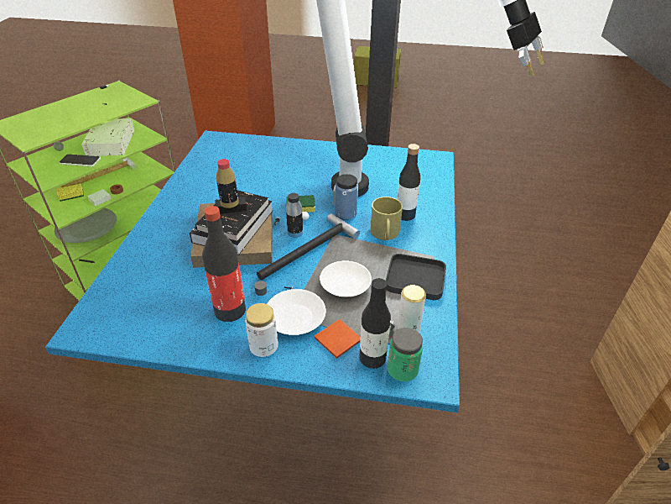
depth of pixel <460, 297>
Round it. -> About 8 ft.
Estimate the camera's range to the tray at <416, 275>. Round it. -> About 4 ft.
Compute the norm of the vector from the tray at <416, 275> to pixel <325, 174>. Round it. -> About 2 ft.
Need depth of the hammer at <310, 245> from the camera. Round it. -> About 5 ft.
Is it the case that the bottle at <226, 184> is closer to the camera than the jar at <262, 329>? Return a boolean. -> False
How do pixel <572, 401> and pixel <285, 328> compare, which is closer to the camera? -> Pixel <285, 328>.
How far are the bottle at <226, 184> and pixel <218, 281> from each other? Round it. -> About 1 ft.
